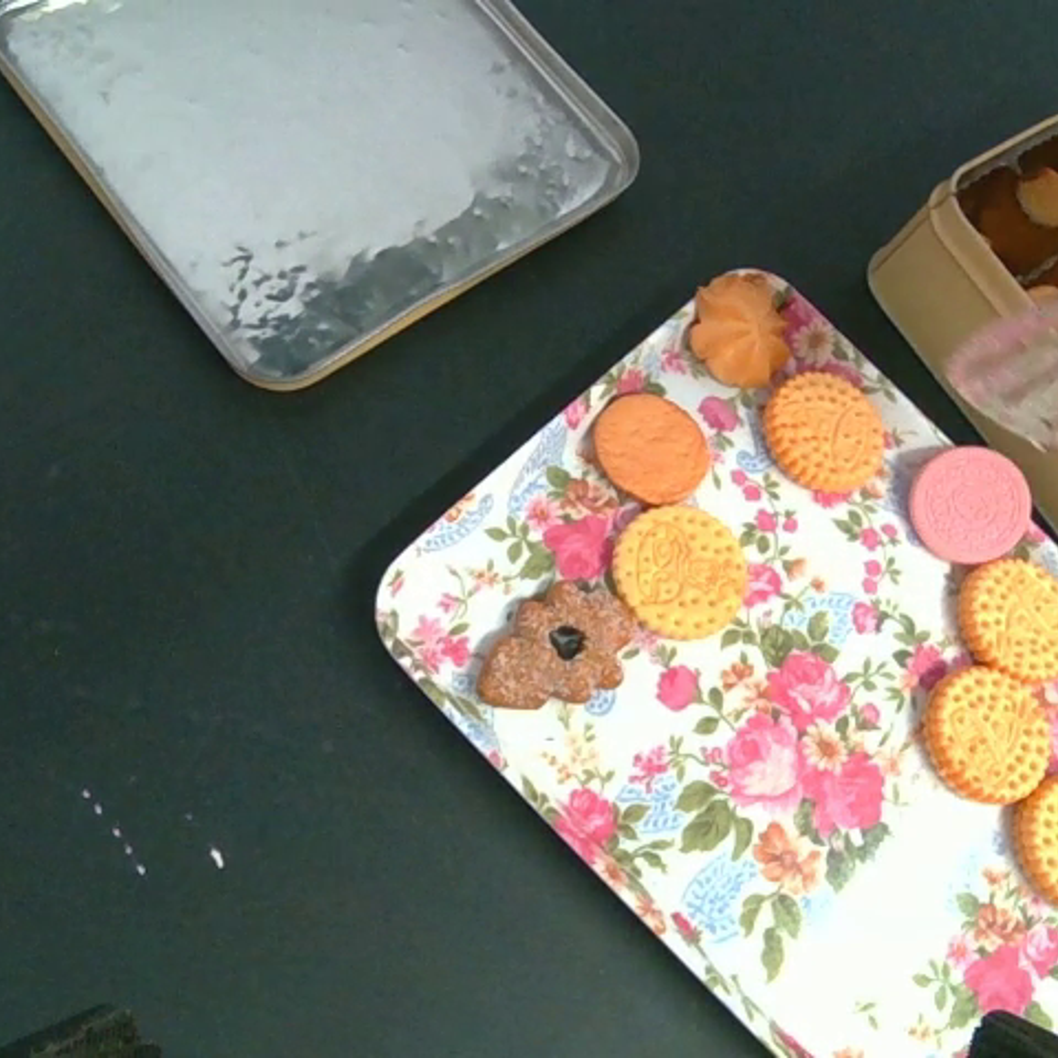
Counting the pink cookie at x=970, y=501 and the orange swirl cookie at x=679, y=567, how many lie further right in the image than the orange swirl cookie at x=679, y=567: one or none?
one
If you cut out the orange swirl cookie at x=679, y=567 and the pink cookie at x=970, y=501 and pasted them in a row keeping their left-to-right order, which would be leftmost, the pink cookie at x=970, y=501 or the orange swirl cookie at x=679, y=567?
the orange swirl cookie
Would turning the camera to the left make the floral tray at x=737, y=787 drift toward the edge of the frame?
yes
